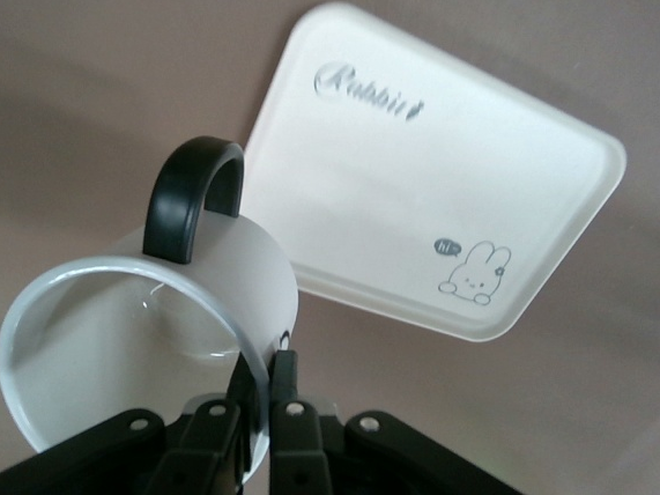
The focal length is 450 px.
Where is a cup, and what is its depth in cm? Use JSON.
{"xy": [143, 324], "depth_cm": 20.8}
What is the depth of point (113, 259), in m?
0.133
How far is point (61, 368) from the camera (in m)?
0.163
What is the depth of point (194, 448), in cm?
9.6
